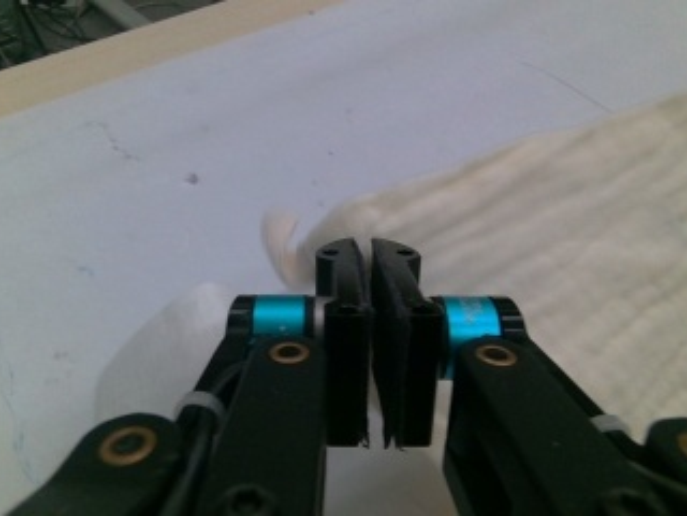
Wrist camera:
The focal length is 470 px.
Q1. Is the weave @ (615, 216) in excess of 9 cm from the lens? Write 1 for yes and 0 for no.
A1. 1

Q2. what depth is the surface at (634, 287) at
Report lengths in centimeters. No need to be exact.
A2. 18 cm

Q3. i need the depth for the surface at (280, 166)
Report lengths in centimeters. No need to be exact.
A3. 21 cm

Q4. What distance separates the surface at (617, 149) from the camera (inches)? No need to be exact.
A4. 9 in

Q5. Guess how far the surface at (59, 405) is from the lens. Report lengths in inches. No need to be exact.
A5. 6 in

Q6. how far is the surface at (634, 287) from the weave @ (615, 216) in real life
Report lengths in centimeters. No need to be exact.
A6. 3 cm

